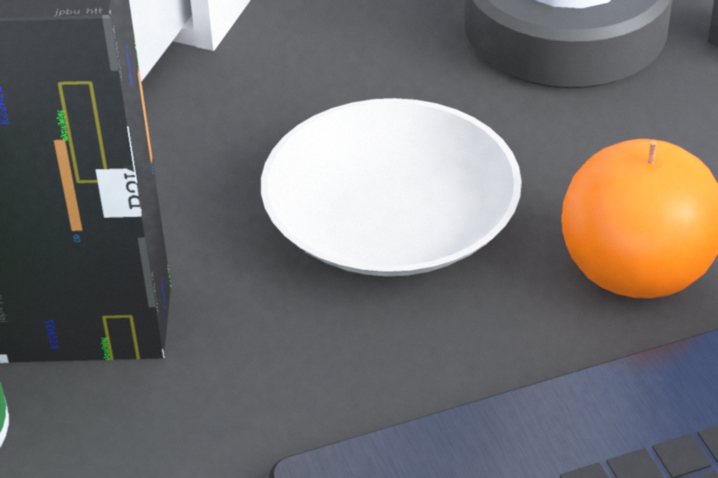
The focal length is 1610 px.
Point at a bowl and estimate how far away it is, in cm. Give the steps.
Position in the image: (390, 186)
Endpoints: (261, 187), (520, 187)
Apparent span = 520 - 261 = 259 px
True span ≈ 11.1 cm
Distance from the camera = focal length · true span / apparent span = 1610 · 11.1 / 259 = 69.0 cm
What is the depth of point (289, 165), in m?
0.715
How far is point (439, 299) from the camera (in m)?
0.677
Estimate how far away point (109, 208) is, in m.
0.598
